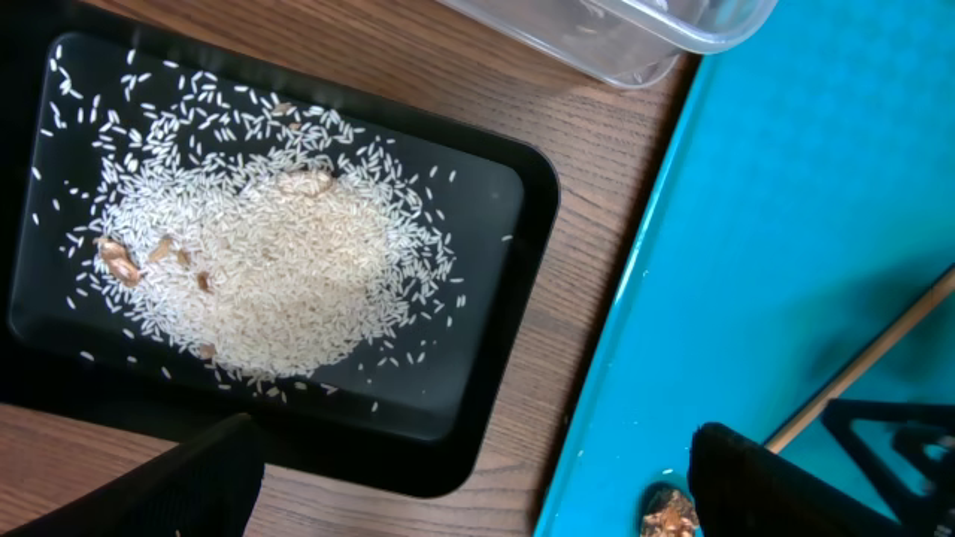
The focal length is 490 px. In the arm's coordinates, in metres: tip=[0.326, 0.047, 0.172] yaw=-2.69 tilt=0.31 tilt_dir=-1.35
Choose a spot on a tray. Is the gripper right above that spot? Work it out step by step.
Tray: pixel (794, 245)
Where the gripper would land: (454, 282)
Gap right in the image ≈ 0.194 m
Gap up in the image ≈ 0.022 m
Image right, in the arm's axes = (cos(yaw), sin(yaw)) = (cos(-2.69), sin(-2.69)) = (-0.900, -0.436)
Image up, in the arm's axes = (-sin(yaw), cos(yaw)) = (0.436, -0.900)
Move = gap right * image right + gap up * image up = 0.194 * (-0.900, -0.436) + 0.022 * (0.436, -0.900) = (-0.165, -0.104) m
Target = tip + move = (0.326, 0.047) + (-0.165, -0.104) = (0.161, -0.057) m
Distance to move = sqrt((-0.165)^2 + (-0.104)^2) = 0.195 m
Lined up (within 0.02 m)? 0.195 >= 0.02, so no
